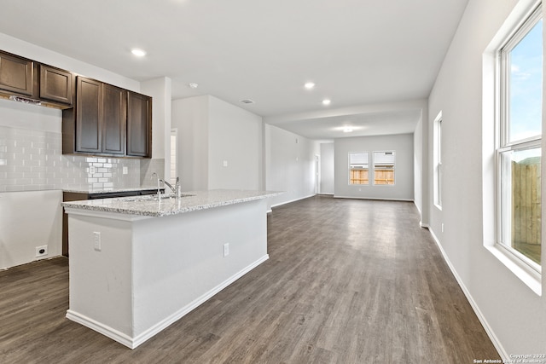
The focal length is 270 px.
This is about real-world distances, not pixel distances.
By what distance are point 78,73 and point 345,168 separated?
31.6ft

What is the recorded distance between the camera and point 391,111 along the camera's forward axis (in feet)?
19.9

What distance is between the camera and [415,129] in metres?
8.52

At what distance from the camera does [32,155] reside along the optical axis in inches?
133

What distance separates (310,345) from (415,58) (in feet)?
12.5

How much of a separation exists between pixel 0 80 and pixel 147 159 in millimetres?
2069

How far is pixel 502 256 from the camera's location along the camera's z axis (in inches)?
69.6

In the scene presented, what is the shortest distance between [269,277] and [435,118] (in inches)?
147

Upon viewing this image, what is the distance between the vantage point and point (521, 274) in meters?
1.47

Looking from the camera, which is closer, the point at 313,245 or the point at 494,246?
the point at 494,246

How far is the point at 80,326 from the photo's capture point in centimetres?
196

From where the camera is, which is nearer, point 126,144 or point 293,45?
point 293,45

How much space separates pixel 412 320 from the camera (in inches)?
81.5

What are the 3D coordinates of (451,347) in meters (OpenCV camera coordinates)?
(1.17, 1.08, 1.74)

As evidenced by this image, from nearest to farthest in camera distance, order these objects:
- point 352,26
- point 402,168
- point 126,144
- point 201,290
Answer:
point 201,290 < point 352,26 < point 126,144 < point 402,168

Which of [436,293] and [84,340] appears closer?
[84,340]

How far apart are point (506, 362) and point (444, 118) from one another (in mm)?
2935

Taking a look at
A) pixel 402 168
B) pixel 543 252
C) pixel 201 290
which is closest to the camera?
pixel 543 252

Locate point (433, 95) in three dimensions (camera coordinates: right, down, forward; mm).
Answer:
(2813, -1507, 4645)

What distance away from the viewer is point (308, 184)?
473 inches

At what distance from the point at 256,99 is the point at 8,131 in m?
3.94

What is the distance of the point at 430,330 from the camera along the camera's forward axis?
76.0 inches

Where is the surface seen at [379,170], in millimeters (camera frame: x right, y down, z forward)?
(4319, -486, 10797)
